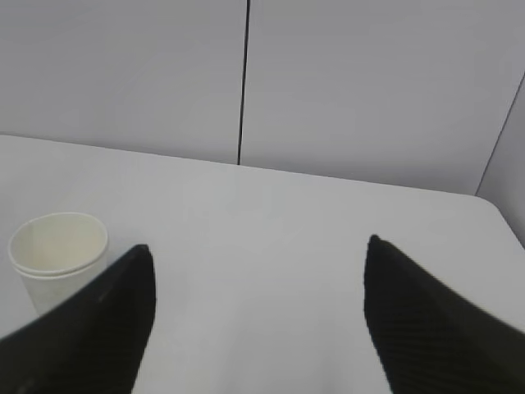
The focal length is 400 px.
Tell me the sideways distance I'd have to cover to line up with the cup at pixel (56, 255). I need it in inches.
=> Left: 7in.
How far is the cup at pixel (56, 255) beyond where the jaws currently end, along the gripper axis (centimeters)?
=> 20cm.
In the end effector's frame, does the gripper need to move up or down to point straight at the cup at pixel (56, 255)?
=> Down.
